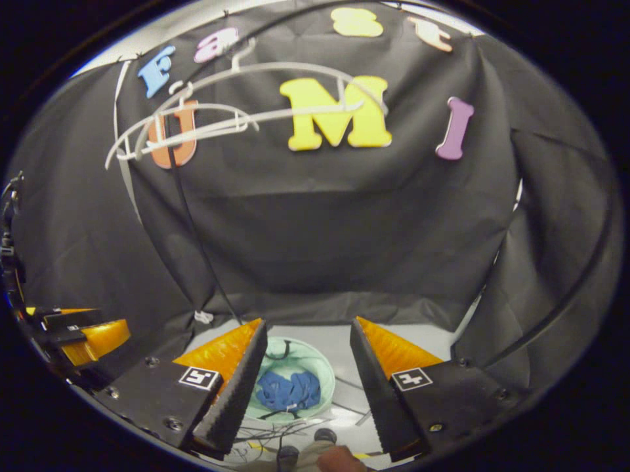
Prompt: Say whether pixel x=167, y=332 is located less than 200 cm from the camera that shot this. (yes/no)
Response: yes

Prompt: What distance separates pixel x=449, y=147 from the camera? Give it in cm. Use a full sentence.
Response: The camera sees pixel x=449, y=147 at a depth of 59.7 cm.

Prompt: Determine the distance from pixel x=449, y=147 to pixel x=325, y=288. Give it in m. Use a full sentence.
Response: Taking depth into account, pixel x=449, y=147 and pixel x=325, y=288 are 0.947 m apart.

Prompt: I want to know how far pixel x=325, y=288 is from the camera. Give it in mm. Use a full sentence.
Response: From where the picture was taken, pixel x=325, y=288 is about 1067 mm away.

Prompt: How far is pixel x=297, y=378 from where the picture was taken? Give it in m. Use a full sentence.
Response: Pixel x=297, y=378 has a depth from the camera of 0.574 m.

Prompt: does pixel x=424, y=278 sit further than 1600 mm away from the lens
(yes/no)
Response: no

